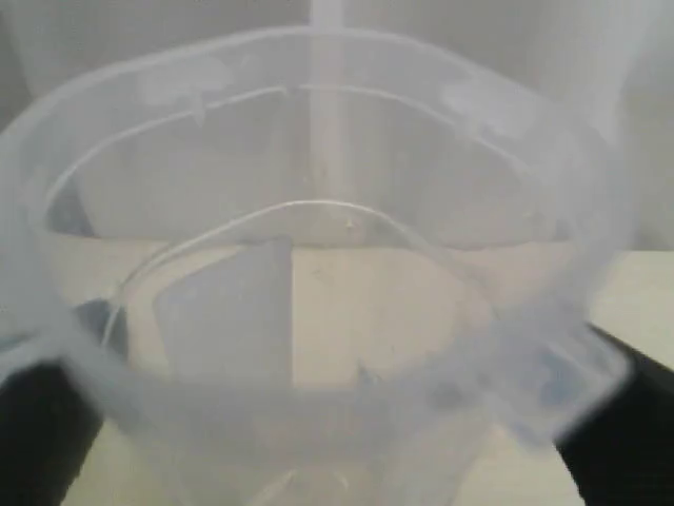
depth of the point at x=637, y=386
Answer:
It's about 7.6 cm away.
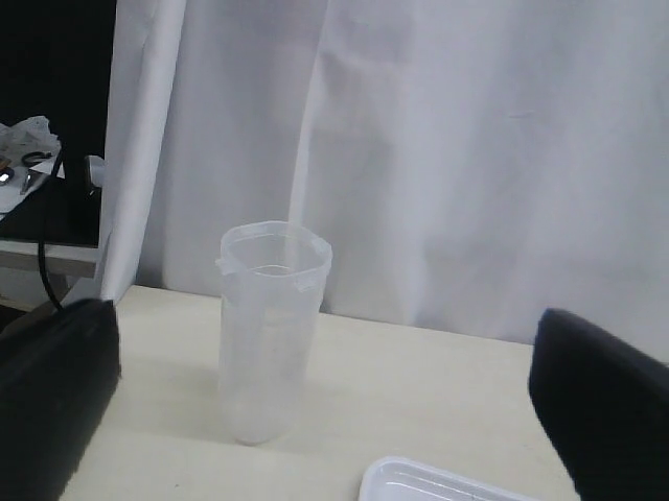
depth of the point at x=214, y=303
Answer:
It's about 59.2 cm away.
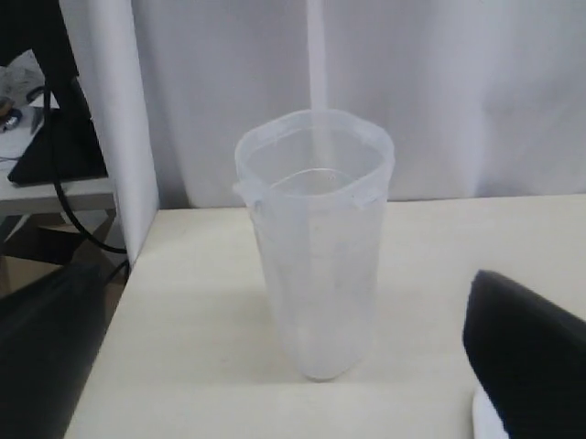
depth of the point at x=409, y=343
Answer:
It's about 33.6 cm away.
